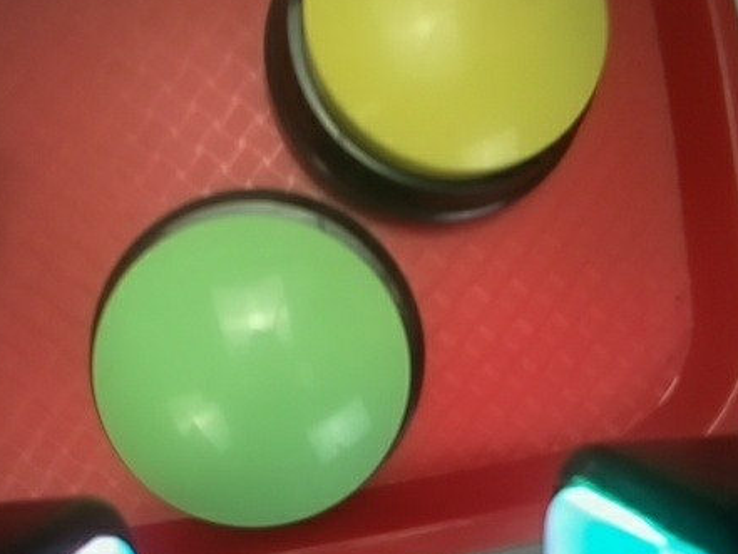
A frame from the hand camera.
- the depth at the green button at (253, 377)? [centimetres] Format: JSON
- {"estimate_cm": 11.9}
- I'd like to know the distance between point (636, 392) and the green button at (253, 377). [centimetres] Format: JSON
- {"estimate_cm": 11.9}
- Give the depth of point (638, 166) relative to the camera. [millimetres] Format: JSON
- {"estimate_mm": 169}
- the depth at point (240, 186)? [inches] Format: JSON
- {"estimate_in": 6.1}
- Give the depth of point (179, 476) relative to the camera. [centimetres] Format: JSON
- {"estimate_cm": 11.8}
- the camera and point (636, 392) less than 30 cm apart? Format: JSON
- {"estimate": true}
